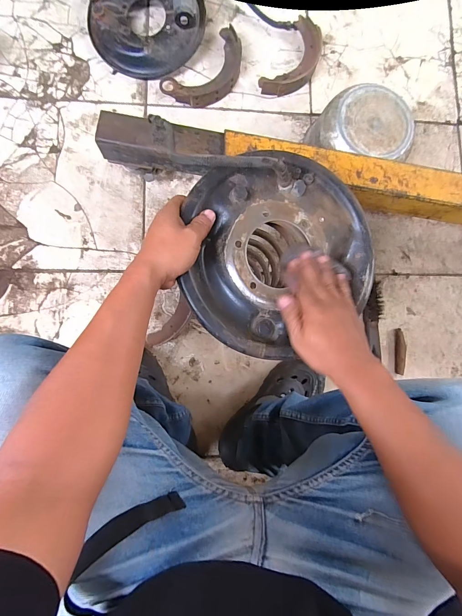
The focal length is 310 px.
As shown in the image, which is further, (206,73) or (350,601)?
(206,73)

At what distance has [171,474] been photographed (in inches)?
13.15

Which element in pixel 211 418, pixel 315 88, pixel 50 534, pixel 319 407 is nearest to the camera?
pixel 50 534

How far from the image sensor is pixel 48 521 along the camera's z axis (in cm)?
20.4

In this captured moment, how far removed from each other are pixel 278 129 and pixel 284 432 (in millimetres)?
681

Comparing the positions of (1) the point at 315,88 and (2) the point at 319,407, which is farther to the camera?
(1) the point at 315,88

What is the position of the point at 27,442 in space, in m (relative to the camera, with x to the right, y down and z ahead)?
(-0.147, 0.097, 0.224)

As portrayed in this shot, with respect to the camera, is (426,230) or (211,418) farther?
(426,230)

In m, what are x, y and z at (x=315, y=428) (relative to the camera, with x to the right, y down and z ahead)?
(0.129, 0.186, 0.476)

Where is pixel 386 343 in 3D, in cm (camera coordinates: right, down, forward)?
(36.7, 8.5, 73.4)

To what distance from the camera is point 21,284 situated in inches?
26.42

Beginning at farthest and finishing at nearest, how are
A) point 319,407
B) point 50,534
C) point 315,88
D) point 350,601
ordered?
point 315,88, point 319,407, point 350,601, point 50,534

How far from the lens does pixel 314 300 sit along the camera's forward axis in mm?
378

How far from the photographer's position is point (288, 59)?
0.766 m

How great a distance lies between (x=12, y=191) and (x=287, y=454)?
0.777m

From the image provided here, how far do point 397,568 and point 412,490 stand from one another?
0.324 ft

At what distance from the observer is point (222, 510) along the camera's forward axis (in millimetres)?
337

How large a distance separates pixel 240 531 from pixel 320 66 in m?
0.968

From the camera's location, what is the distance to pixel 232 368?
692 millimetres

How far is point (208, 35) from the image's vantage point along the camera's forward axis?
749mm

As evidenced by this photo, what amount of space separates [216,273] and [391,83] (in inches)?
30.40

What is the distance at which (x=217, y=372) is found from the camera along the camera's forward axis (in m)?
0.688

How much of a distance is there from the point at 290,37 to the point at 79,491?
100.6cm
